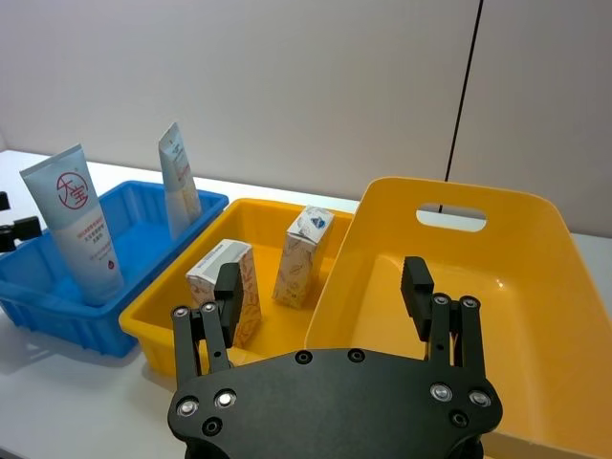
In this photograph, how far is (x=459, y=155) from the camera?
56.0cm

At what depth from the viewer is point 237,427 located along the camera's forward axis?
0.102 metres

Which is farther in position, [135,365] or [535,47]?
[535,47]

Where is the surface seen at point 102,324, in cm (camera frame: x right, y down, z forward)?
(-19.0, 9.0, 34.6)

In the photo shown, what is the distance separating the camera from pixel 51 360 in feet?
1.245

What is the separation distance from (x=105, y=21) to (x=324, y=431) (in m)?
0.742

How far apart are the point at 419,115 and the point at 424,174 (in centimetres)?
9.9

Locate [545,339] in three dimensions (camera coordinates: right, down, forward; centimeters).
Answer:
(23.3, 11.0, 36.4)

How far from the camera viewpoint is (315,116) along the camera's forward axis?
0.611 m

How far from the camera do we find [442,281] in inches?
19.05

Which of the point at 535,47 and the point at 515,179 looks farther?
the point at 515,179

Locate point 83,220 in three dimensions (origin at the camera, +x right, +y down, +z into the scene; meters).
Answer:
(-0.226, -0.008, 0.375)

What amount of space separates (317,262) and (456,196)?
0.599 feet

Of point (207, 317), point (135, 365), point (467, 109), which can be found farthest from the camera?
point (467, 109)

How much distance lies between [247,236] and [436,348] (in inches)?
16.91

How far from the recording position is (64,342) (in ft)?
1.302

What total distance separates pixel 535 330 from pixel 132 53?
2.376 feet

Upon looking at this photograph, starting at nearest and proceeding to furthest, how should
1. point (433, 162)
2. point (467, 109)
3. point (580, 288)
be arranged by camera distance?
point (580, 288) → point (467, 109) → point (433, 162)

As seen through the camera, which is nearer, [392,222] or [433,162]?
[392,222]

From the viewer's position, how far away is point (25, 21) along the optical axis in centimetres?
66.7

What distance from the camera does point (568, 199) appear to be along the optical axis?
0.538m

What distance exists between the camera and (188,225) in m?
0.477

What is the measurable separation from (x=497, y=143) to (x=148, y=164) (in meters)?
0.652
